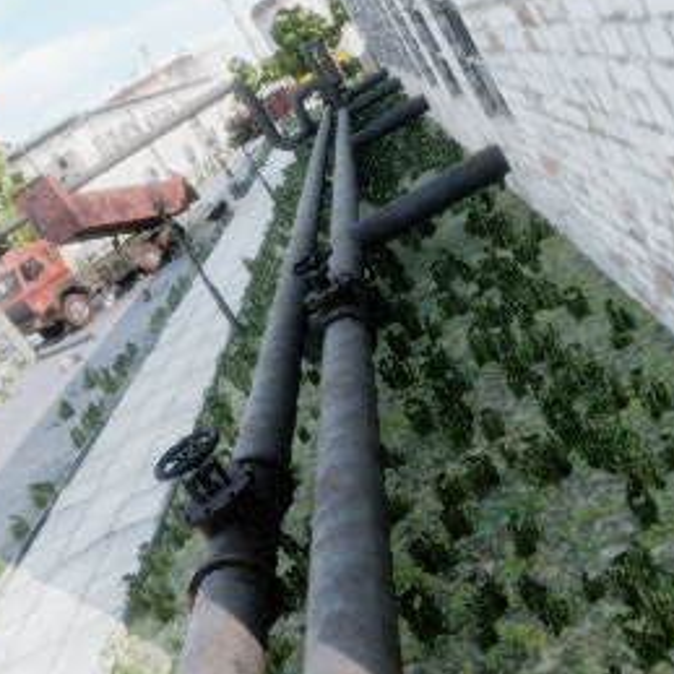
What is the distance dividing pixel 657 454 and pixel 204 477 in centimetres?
373

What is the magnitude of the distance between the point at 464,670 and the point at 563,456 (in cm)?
208

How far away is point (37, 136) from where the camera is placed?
62.7m

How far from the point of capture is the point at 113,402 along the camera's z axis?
1832cm

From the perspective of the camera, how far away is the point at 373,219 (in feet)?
48.2

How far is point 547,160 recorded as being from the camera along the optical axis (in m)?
10.0

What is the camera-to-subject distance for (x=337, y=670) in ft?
15.3

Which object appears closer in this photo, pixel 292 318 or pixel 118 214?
pixel 292 318

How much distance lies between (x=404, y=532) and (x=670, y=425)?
254 centimetres

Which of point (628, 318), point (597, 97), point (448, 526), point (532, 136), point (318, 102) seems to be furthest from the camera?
point (318, 102)

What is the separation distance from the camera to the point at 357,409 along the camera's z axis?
781cm

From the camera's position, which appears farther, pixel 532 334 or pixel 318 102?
pixel 318 102

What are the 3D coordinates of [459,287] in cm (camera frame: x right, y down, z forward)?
(187, -80, 1301)

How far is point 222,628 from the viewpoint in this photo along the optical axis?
5.72 meters

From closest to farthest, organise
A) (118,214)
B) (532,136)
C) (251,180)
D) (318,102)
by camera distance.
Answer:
(532,136)
(118,214)
(251,180)
(318,102)

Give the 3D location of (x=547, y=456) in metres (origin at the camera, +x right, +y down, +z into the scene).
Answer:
(1.82, 1.03, 7.43)

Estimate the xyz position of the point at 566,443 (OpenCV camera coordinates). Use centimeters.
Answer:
(204, 94, 765)

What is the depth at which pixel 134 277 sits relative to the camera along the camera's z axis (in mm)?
36903

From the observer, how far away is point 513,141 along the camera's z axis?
12068mm

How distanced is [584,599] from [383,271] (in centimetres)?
1001

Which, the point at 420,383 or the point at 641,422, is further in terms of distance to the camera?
the point at 420,383

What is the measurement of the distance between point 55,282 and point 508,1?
90.3 feet

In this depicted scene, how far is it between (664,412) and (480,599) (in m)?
2.51
